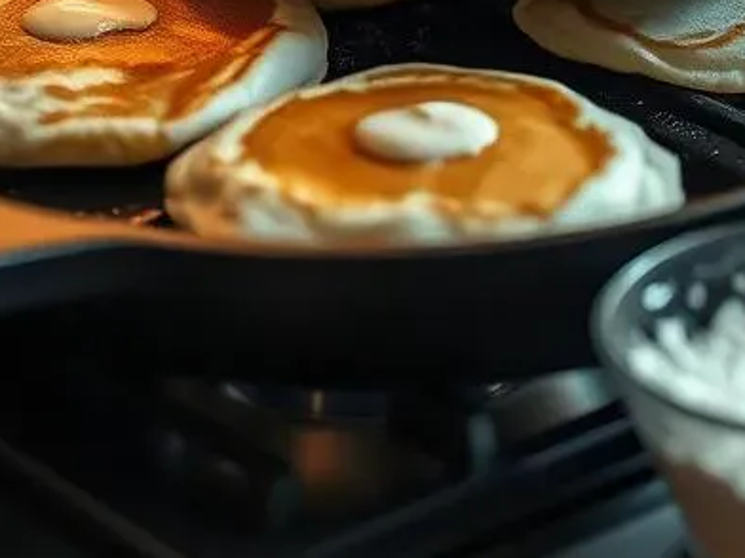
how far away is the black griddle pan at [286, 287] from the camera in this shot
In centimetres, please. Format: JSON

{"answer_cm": 102.1}

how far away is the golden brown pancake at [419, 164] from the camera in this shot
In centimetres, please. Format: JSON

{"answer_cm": 107.5}

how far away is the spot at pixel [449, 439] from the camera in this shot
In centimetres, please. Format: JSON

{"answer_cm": 105.5}

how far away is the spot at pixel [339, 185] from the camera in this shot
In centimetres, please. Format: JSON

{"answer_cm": 106.8}

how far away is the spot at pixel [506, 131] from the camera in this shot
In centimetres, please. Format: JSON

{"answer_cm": 109.1}

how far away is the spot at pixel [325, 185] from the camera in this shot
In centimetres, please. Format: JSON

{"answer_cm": 106.7}

